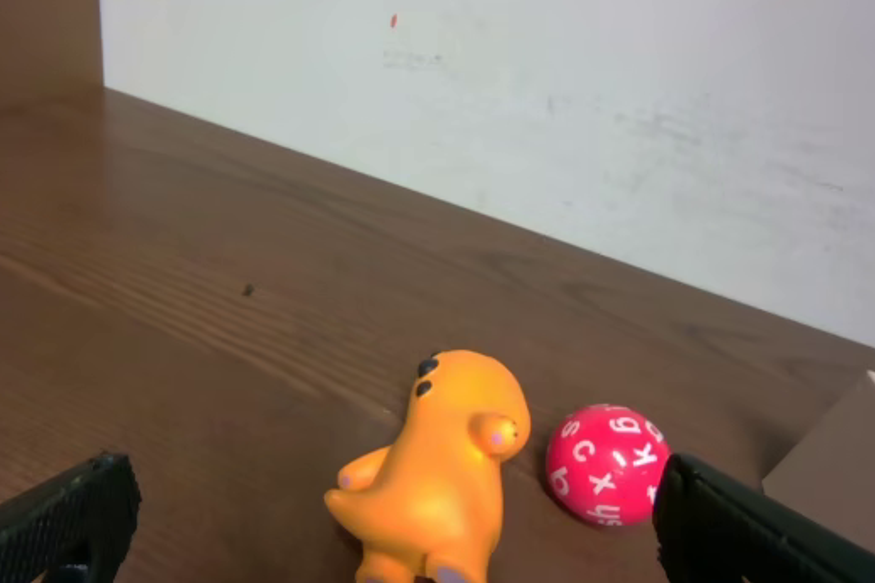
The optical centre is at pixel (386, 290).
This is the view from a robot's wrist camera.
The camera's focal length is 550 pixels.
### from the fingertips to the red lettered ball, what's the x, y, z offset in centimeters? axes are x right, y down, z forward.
(11.5, 5.5, 18.5)

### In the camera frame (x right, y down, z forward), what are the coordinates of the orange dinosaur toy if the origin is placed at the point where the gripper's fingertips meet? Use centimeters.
(2.5, 4.1, 13.8)

